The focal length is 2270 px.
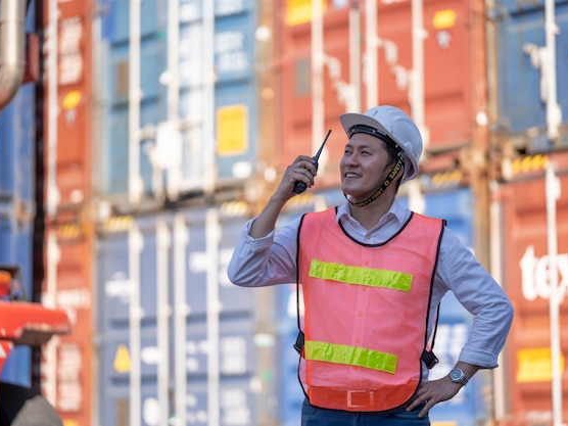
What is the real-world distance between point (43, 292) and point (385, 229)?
14.1 m

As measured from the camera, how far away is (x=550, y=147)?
1432 centimetres

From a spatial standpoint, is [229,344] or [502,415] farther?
[229,344]

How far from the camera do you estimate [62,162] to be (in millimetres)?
21010

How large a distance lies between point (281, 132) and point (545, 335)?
4023 mm

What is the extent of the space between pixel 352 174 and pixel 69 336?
1356 cm

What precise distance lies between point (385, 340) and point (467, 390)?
846 centimetres

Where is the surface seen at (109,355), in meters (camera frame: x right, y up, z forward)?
(-1.49, -1.22, 19.45)

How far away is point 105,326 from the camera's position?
19.6 metres

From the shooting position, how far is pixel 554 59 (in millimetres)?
14417

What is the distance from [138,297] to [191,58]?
6.81 ft

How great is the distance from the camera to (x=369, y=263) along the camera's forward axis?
677 cm

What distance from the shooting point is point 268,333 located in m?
17.3

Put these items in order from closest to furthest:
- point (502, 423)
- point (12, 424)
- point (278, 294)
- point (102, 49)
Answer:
point (12, 424) < point (502, 423) < point (278, 294) < point (102, 49)

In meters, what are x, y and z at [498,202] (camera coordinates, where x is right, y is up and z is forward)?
(1.40, 0.07, 14.85)

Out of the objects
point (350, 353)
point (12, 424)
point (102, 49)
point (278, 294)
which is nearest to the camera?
point (350, 353)

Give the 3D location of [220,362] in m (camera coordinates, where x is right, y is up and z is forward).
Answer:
(-0.50, -1.17, 17.85)

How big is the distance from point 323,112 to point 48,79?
493 cm

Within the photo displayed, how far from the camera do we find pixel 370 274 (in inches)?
265

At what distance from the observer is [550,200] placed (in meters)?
14.3

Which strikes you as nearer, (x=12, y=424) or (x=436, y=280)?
(x=436, y=280)

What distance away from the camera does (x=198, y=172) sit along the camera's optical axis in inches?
730

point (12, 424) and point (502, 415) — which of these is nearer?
point (12, 424)
